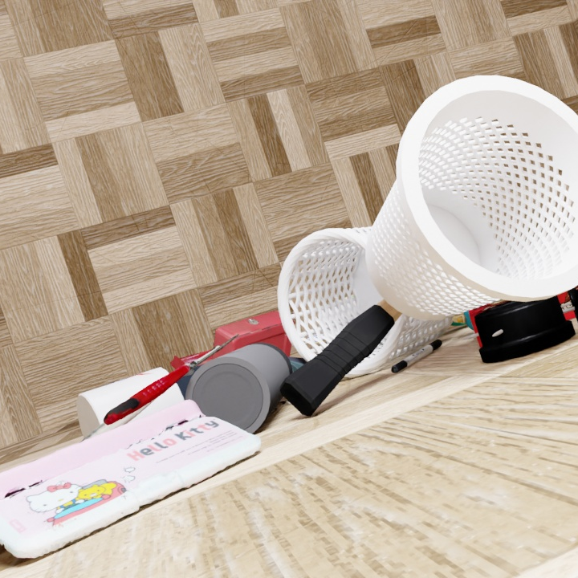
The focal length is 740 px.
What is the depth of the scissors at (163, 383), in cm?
70.2
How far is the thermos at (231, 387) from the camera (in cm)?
83.2
